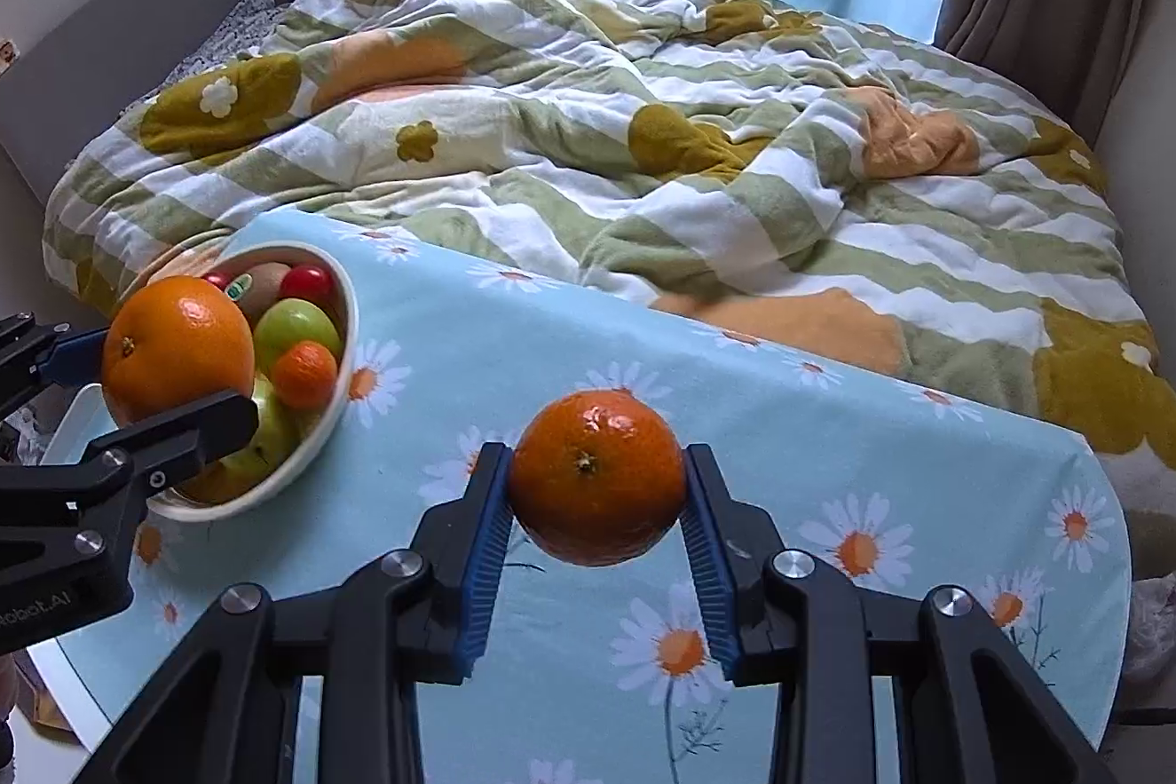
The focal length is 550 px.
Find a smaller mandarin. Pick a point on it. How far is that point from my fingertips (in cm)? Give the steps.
Where the fingertips would meet: at (593, 473), depth ≈ 12.9 cm
Smaller mandarin: at (597, 488), depth ≈ 9.6 cm
Ahead = object depth - fingertip depth = 9.6 - 12.9 = -3.3 cm
Right of the fingertips ≈ 0.0 cm
Down from the fingertips ≈ -0.6 cm
Total distance = √(ahead² + right² + down²) = √((-3.3)² + 0.0² + (-0.6)²) = 3.4 cm
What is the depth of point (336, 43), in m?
0.76
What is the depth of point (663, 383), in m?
0.29
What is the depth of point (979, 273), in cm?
53.0
